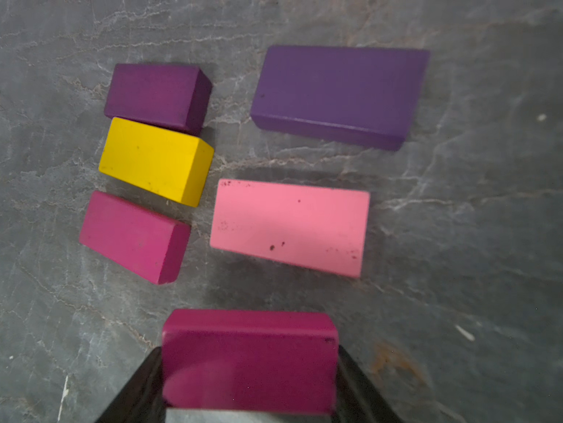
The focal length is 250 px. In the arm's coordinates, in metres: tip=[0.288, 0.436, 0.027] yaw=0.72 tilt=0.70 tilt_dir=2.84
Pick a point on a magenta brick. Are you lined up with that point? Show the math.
Magenta brick: at (133, 235)
Spot straight below the gripper: (248, 358)
Offset right in the image ≈ -0.063 m
Offset up in the image ≈ 0.046 m
Image right, in the arm's axes = (cos(yaw), sin(yaw)) = (cos(0.72), sin(0.72)) = (0.752, 0.659)
Image up, in the arm's axes = (-sin(yaw), cos(yaw)) = (-0.659, 0.752)
Move = offset right × image right + offset up × image up = -0.063 × (0.752, 0.659) + 0.046 × (-0.659, 0.752) = (-0.078, -0.007) m
Target = tip + move = (0.288, 0.436) + (-0.078, -0.007) = (0.210, 0.429) m
Length of the move = √((-0.078)² + (-0.007)²) = 0.078 m
Lined up (within 0.02 m)? 0.078 ≥ 0.02, so no
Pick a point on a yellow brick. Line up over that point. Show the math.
Yellow brick: at (154, 159)
Spot straight below the gripper: (248, 358)
Offset right in the image ≈ -0.052 m
Offset up in the image ≈ 0.080 m
Image right, in the arm's axes = (cos(yaw), sin(yaw)) = (cos(0.72), sin(0.72)) = (0.752, 0.659)
Image up, in the arm's axes = (-sin(yaw), cos(yaw)) = (-0.659, 0.752)
Move = offset right × image right + offset up × image up = -0.052 × (0.752, 0.659) + 0.080 × (-0.659, 0.752) = (-0.092, 0.026) m
Target = tip + move = (0.288, 0.436) + (-0.092, 0.026) = (0.196, 0.462) m
Length of the move = √((-0.092)² + 0.026²) = 0.096 m
Lined up before the move (within 0.02 m)? 0.096 ≥ 0.02, so no
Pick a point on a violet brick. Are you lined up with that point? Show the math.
Violet brick: at (340, 91)
Spot straight below the gripper: (248, 358)
Offset right in the image ≈ 0.036 m
Offset up in the image ≈ 0.095 m
Image right, in the arm's axes = (cos(yaw), sin(yaw)) = (cos(0.72), sin(0.72)) = (0.752, 0.659)
Image up, in the arm's axes = (-sin(yaw), cos(yaw)) = (-0.659, 0.752)
Move = offset right × image right + offset up × image up = 0.036 × (0.752, 0.659) + 0.095 × (-0.659, 0.752) = (-0.036, 0.095) m
Target = tip + move = (0.288, 0.436) + (-0.036, 0.095) = (0.252, 0.531) m
Length of the move = √((-0.036)² + 0.095²) = 0.102 m
Lined up (within 0.02 m)? 0.102 ≥ 0.02, so no
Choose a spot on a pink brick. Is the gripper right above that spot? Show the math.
Pink brick: at (290, 226)
Spot straight below the gripper: (248, 358)
Offset right in the image ≈ 0.017 m
Offset up in the image ≈ 0.048 m
Image right, in the arm's axes = (cos(yaw), sin(yaw)) = (cos(0.72), sin(0.72)) = (0.752, 0.659)
Image up, in the arm's axes = (-sin(yaw), cos(yaw)) = (-0.659, 0.752)
Move = offset right × image right + offset up × image up = 0.017 × (0.752, 0.659) + 0.048 × (-0.659, 0.752) = (-0.019, 0.047) m
Target = tip + move = (0.288, 0.436) + (-0.019, 0.047) = (0.269, 0.483) m
Length of the move = √((-0.019)² + 0.047²) = 0.051 m
Lined up (within 0.02 m)? 0.051 ≥ 0.02, so no
